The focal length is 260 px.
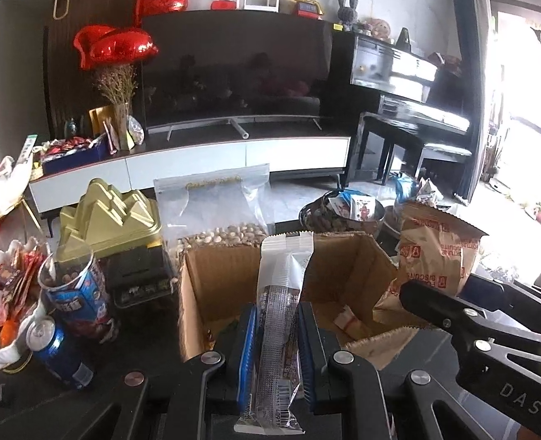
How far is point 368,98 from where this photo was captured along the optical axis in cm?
130.9

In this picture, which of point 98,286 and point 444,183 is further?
point 444,183

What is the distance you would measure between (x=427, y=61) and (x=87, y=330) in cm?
240.1

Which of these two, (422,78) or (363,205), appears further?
(422,78)

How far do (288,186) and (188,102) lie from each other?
82.0cm

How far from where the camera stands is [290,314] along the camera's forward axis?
11.0 centimetres

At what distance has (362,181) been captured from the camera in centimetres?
185.9

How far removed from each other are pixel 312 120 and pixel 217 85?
0.682 meters

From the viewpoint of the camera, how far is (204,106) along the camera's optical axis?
139.5 cm

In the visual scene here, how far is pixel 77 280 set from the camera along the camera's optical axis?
9.49 inches

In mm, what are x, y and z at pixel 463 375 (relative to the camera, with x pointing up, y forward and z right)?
(-57, 62, 74)

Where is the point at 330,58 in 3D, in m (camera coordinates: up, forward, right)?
(1.096, 1.434, 0.389)

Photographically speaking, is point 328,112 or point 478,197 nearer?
point 328,112

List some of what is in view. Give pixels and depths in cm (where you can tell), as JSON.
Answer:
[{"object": "slim clear-wrapped bar", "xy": [281, 319]}, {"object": "box", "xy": [224, 281], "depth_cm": 30.8}]

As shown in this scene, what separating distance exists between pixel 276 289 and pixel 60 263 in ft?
1.301

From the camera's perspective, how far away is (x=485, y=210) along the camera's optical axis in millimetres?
1773

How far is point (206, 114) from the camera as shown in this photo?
1.428 meters

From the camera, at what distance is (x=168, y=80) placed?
1.221 metres
